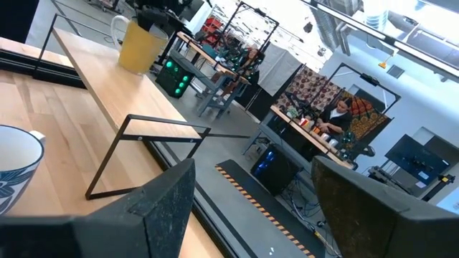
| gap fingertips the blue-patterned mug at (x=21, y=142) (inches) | 13 |
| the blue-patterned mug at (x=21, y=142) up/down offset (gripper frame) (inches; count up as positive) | -3 |
